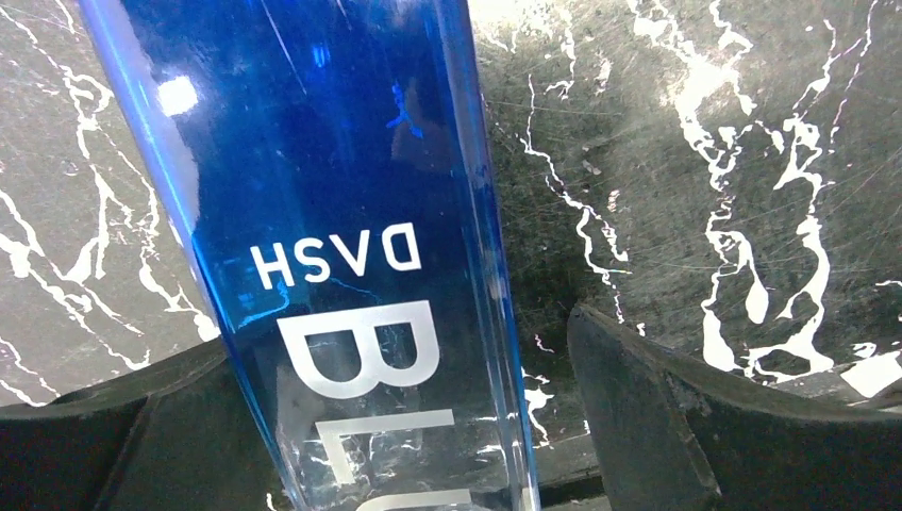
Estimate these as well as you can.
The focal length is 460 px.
The bottle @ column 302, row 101 is on the left or the right of the end effector?
left
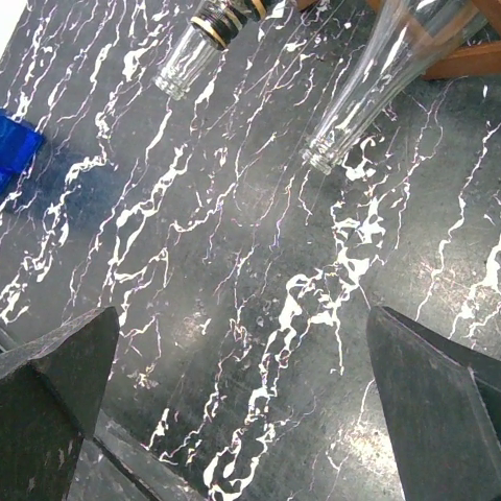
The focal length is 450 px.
The bottle @ column 423, row 28 is on the left or the right of the end effector?
right
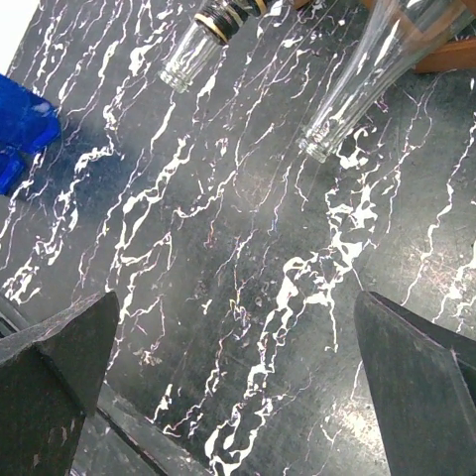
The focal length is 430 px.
The bottle @ column 411, row 27 is on the left or the right of the end effector?
right
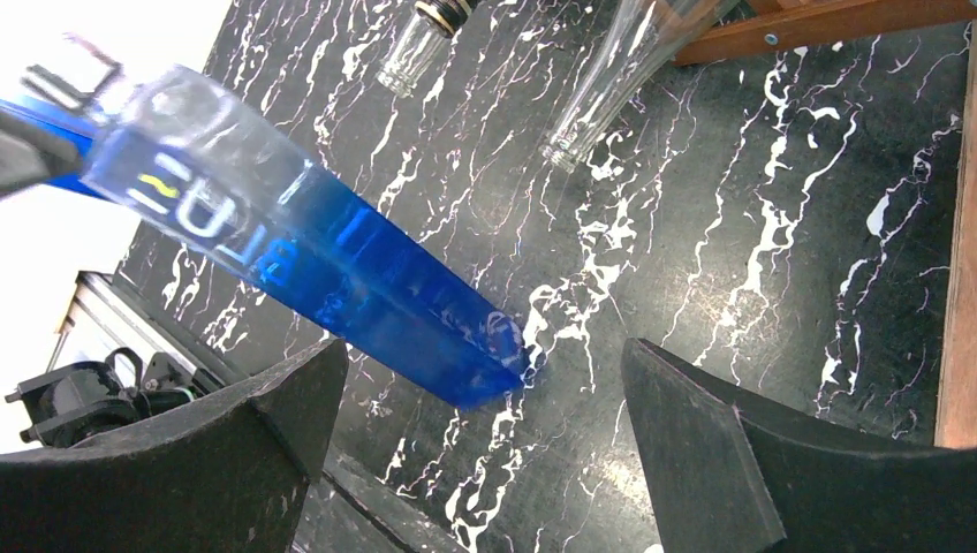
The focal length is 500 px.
The wooden board @ column 828, row 23 is on the left or the right of the end effector?
right
